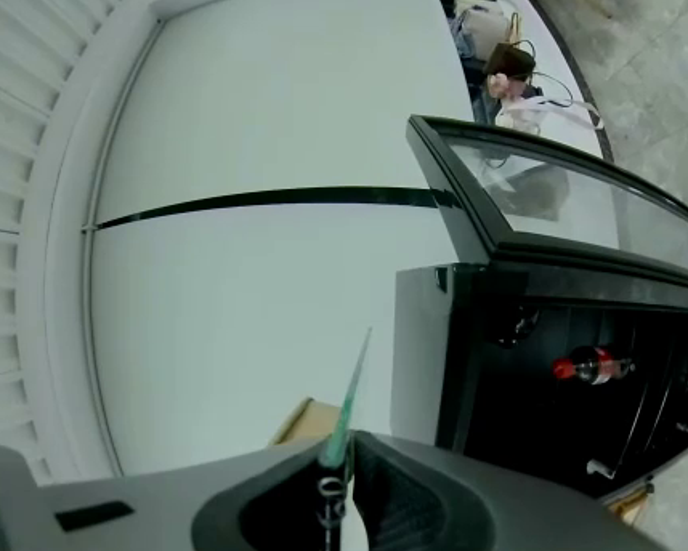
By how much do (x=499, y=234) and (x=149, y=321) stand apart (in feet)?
4.247

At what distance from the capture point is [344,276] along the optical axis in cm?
91.1

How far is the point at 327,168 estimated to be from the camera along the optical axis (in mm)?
954

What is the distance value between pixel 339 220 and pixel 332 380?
617 millimetres

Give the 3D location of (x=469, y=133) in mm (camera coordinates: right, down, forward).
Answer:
(216, -257, 382)

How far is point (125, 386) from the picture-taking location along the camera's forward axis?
0.914 metres

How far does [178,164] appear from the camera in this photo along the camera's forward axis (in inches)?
39.60

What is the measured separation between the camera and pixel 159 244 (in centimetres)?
97.6

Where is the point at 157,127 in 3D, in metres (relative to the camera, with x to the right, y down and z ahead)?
(-0.977, -0.826, 1.045)

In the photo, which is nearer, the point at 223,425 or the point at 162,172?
the point at 223,425

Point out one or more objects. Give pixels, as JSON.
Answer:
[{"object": "basin", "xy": [305, 423]}]

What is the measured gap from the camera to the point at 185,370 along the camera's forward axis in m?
0.903

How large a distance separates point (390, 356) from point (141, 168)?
150.4 cm

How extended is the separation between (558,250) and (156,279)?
129.5 cm

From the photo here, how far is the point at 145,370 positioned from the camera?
91.5 cm

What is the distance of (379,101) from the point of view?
97.3 cm
